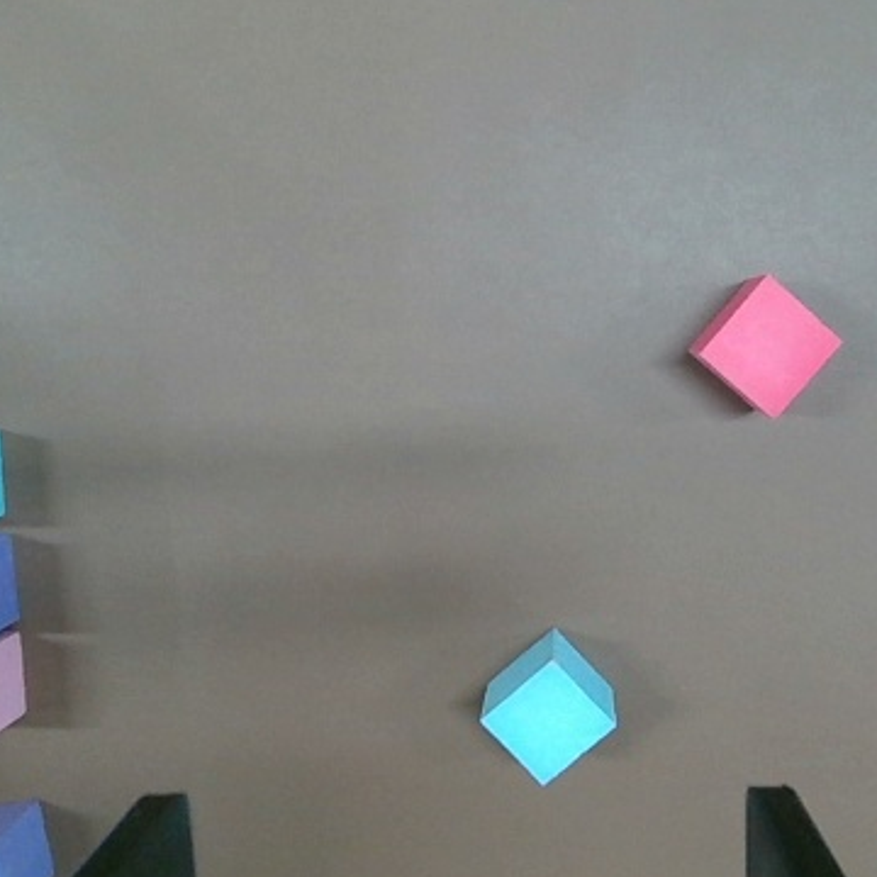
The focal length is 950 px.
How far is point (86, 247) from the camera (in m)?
0.601
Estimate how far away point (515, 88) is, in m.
0.578
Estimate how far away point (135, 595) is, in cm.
63.5
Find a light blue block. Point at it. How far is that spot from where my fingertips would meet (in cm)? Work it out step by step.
Where the fingertips would meet: at (472, 802), depth ≈ 16.4 cm
Light blue block: at (546, 712), depth ≈ 57.7 cm
Forward = object depth − fingertip depth = 57.7 − 16.4 = 41.3 cm
Right of the fingertips ≈ 1.9 cm
Down from the fingertips ≈ 9.5 cm
Straight-line distance = √(forward² + right² + down²) = √(41.3² + 1.9² + 9.5²) = 42.4 cm
